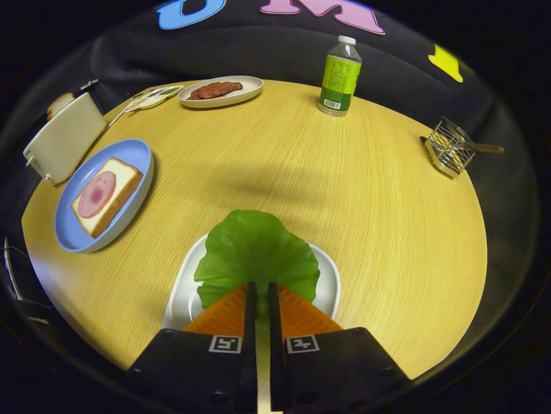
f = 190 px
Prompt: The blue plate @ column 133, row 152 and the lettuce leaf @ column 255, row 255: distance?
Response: about 27.0 cm

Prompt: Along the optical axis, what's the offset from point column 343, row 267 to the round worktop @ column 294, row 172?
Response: about 6.8 cm

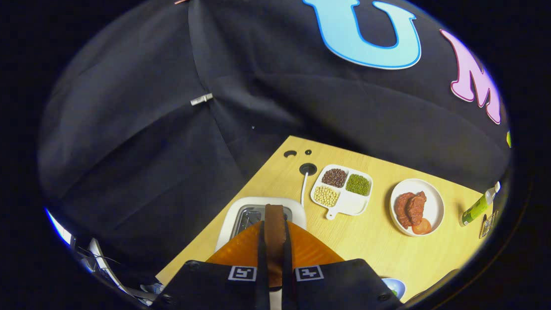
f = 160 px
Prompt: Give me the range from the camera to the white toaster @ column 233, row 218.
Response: about 22.9 cm

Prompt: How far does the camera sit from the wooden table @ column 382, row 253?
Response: about 25.6 cm

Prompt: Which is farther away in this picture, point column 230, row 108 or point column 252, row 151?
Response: point column 252, row 151

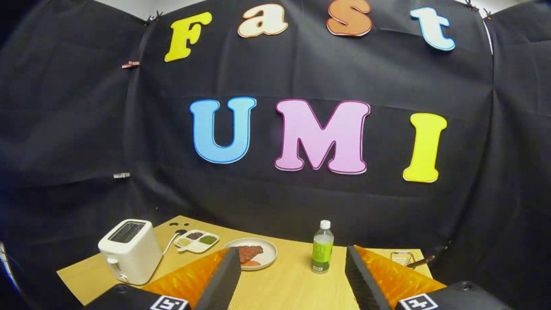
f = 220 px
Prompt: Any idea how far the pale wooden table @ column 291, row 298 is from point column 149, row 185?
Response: about 106.8 cm

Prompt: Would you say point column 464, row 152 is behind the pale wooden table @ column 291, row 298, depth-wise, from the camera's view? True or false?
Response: true

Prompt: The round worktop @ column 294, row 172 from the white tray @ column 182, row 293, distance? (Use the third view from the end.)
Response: about 20.6 cm

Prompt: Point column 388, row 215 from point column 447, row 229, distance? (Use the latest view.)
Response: about 32.0 cm

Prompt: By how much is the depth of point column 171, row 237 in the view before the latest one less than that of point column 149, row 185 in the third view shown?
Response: 55.7 cm

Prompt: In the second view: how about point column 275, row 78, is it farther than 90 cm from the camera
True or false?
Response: false

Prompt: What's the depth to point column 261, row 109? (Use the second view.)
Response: about 71.1 cm

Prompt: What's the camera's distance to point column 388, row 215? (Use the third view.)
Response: about 79.6 cm

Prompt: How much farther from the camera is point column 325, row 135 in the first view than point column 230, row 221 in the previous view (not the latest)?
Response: 6.4 cm

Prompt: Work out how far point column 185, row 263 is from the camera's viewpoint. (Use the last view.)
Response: about 66.1 cm

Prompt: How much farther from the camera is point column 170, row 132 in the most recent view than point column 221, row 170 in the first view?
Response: 83.3 cm

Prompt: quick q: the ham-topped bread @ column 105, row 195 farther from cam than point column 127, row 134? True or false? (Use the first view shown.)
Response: false

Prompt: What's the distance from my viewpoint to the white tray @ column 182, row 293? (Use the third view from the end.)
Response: about 14.4 cm

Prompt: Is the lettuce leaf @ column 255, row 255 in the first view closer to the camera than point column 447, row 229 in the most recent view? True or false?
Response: true

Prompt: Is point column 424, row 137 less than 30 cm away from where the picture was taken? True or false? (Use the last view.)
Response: false

